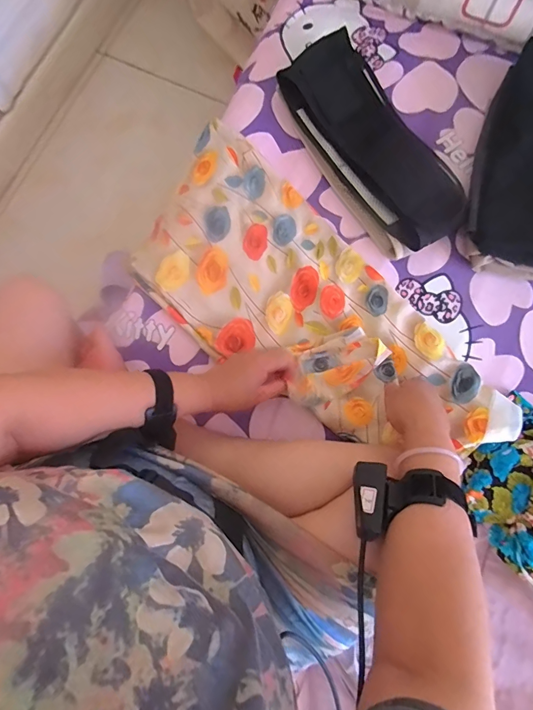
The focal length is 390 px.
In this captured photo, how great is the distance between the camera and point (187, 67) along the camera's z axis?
4.230 ft

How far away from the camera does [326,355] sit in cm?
55.3

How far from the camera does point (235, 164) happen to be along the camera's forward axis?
625 mm

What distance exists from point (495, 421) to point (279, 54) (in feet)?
2.249

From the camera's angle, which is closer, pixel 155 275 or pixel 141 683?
pixel 141 683

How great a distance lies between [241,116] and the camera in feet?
2.119

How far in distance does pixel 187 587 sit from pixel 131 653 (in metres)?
0.055

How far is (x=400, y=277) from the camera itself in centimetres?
58.5

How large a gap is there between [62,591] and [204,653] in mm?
84

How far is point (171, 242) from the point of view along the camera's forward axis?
0.603 metres

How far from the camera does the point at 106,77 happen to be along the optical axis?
1.195m

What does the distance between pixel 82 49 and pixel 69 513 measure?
137.8 cm

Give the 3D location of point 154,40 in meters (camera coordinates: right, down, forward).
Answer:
(-0.347, -0.975, 1.220)

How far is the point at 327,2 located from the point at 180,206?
44.9 centimetres

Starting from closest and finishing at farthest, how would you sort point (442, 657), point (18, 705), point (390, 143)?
point (18, 705) → point (442, 657) → point (390, 143)

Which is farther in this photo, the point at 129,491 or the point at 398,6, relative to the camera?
the point at 398,6

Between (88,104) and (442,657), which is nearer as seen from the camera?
(442,657)

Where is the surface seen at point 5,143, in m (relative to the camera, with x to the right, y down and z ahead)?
(-0.690, -0.560, 1.043)

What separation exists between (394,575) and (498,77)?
755mm

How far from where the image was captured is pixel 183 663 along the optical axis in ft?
0.680

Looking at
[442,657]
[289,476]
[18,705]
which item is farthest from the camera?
[289,476]

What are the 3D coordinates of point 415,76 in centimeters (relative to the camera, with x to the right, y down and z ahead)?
(24.9, -46.4, 65.2)

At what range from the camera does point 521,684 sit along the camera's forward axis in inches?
17.88
